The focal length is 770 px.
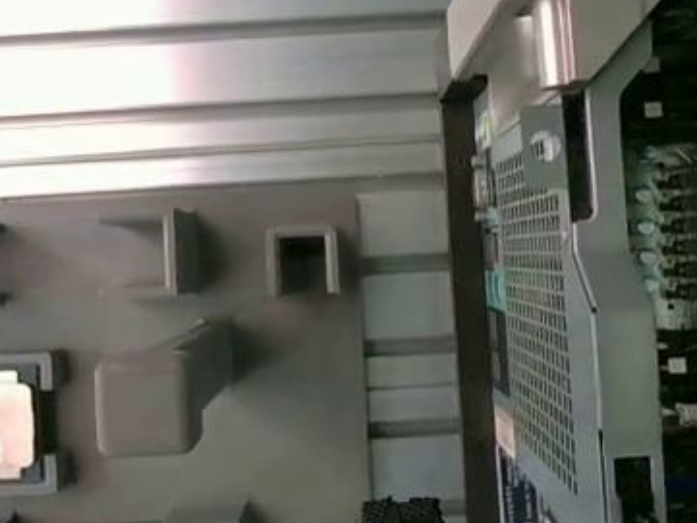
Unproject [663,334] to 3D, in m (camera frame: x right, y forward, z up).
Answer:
(0.146, 0.355, -0.034)

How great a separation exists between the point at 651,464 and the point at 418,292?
180mm

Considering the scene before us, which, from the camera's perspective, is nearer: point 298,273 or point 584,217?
point 584,217

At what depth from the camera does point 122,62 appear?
1.220 feet

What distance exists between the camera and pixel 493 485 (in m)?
0.358

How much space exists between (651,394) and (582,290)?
33 millimetres

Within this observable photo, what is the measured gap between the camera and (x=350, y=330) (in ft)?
1.210

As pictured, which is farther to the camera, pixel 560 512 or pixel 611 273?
pixel 560 512

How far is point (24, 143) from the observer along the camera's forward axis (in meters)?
0.372

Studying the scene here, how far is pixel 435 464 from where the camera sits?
0.375m

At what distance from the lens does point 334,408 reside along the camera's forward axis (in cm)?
36.9

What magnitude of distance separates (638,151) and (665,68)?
4.1 cm

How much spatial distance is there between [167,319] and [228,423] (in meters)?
0.058

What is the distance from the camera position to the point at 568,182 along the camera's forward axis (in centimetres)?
22.0

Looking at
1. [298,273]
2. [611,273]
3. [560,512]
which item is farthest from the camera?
[298,273]

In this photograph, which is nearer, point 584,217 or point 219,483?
point 584,217

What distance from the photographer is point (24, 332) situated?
366 mm

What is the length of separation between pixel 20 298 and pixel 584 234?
0.269m

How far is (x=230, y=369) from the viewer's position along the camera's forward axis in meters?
0.364

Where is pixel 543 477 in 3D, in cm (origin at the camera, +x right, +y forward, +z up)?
(6.9, 27.4, -7.6)

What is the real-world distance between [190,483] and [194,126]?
171 millimetres

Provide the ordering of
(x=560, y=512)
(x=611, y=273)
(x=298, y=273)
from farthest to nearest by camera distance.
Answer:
(x=298, y=273) > (x=560, y=512) > (x=611, y=273)

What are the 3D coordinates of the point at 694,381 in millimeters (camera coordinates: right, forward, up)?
(158, 351, -55)
